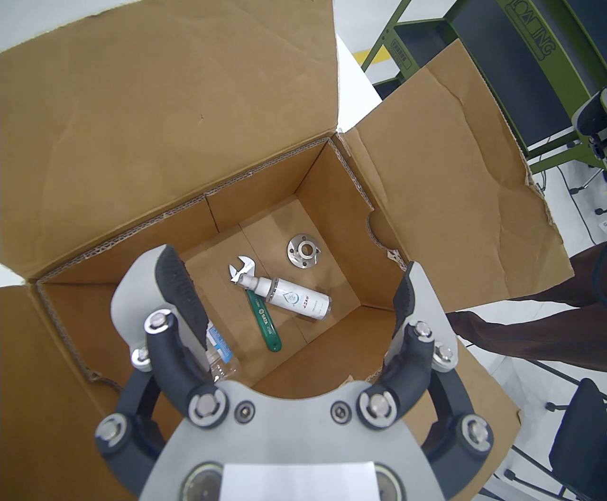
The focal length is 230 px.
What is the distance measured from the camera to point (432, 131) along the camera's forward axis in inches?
7.33

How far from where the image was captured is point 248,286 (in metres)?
0.293

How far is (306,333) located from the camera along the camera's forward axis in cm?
32.6

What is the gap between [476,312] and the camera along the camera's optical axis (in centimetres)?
120.1

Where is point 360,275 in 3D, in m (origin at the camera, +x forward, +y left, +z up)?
(0.316, -0.091, -0.032)

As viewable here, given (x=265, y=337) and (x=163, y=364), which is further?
(x=265, y=337)

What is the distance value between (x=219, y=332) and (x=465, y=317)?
3.582 ft

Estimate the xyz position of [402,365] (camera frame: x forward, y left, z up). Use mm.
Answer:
(73, -36, -37)

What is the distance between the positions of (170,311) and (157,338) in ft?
0.039

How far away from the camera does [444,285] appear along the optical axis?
21.7cm

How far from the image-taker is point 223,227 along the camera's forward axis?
29.5cm

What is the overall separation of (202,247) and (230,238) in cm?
3.9

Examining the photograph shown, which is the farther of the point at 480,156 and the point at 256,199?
the point at 256,199

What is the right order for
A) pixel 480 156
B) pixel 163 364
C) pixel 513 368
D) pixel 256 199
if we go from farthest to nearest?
pixel 513 368
pixel 256 199
pixel 480 156
pixel 163 364

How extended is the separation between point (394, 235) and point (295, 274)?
14.9 cm

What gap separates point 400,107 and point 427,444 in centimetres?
23.5

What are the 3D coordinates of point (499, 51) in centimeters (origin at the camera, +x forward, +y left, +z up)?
(76.2, -78.1, 76.9)

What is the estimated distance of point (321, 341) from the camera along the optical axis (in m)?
0.314

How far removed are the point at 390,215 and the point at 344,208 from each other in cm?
6.0

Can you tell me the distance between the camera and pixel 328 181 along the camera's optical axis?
0.902 feet

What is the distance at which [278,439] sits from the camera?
5.0cm

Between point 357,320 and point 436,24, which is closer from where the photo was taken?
point 357,320

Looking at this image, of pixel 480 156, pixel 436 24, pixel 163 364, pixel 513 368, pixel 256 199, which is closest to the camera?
pixel 163 364
